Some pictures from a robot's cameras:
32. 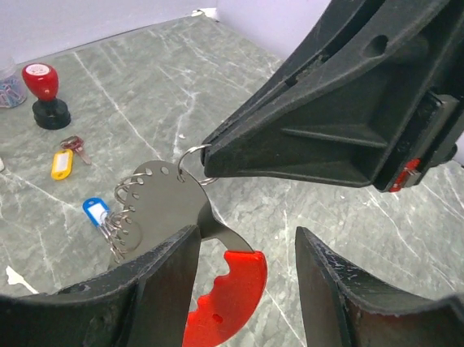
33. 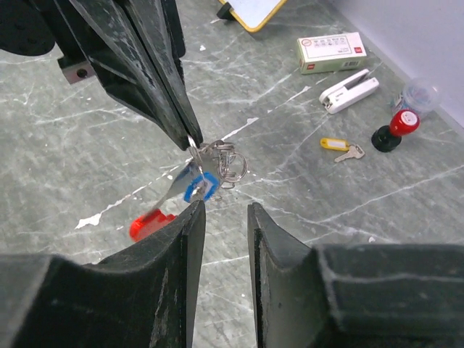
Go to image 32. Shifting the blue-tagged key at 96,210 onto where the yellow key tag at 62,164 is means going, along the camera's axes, 5.3 cm left, 5.4 cm up and 2.2 cm forward.
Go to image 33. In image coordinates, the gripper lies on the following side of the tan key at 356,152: left.
